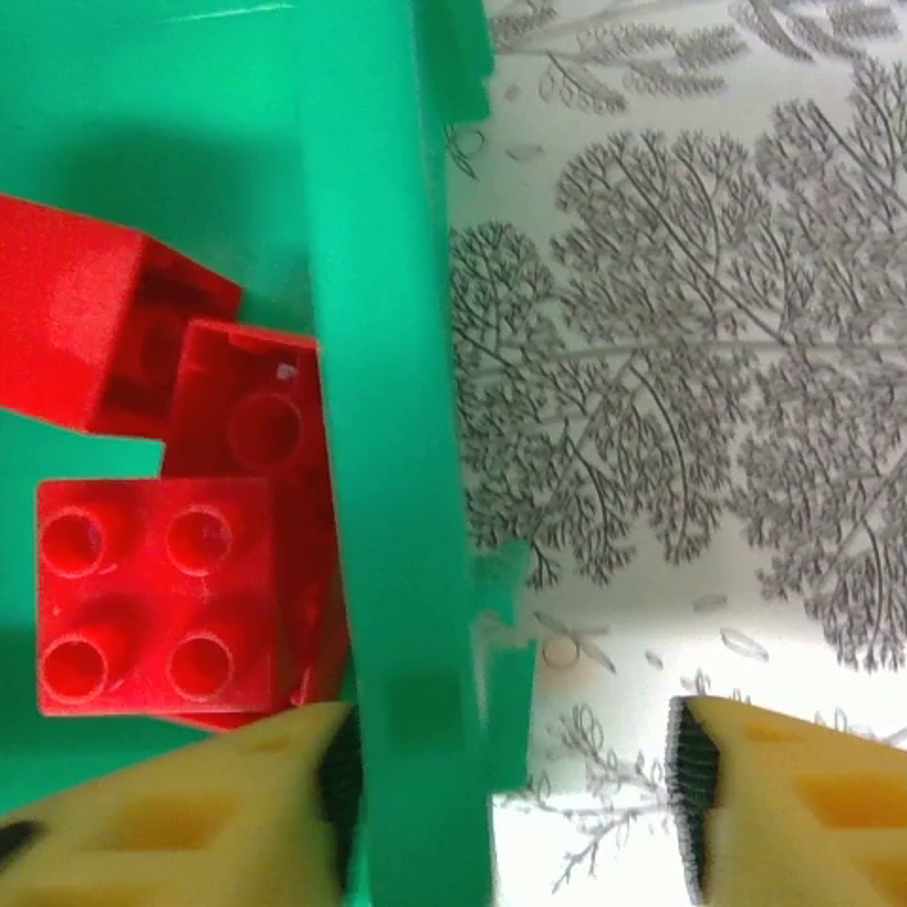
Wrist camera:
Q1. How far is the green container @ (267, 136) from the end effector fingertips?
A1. 11.9 cm, roughly.

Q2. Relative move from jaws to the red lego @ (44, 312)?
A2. The red lego @ (44, 312) is 7.3 cm left, 4.3 cm up and 4.3 cm forward.

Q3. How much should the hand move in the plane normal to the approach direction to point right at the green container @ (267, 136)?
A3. The in-plane displacement from the gripper axis to the green container @ (267, 136) amounts to 4.8 cm left and 6.7 cm up.

